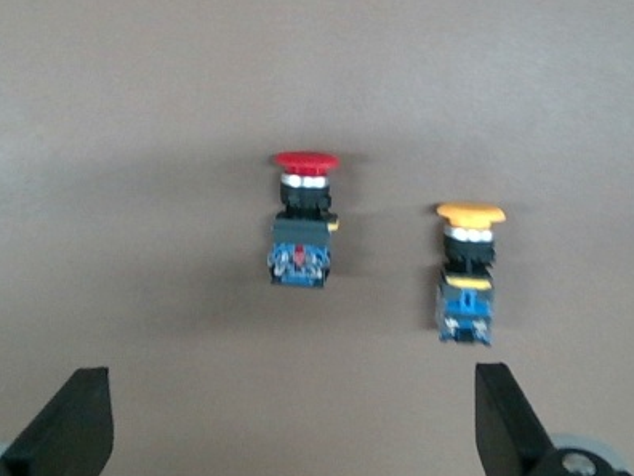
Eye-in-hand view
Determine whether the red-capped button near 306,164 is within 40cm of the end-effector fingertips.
Yep.

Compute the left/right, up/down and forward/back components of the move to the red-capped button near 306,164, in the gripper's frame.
0.3cm left, 2.8cm up, 20.1cm forward.

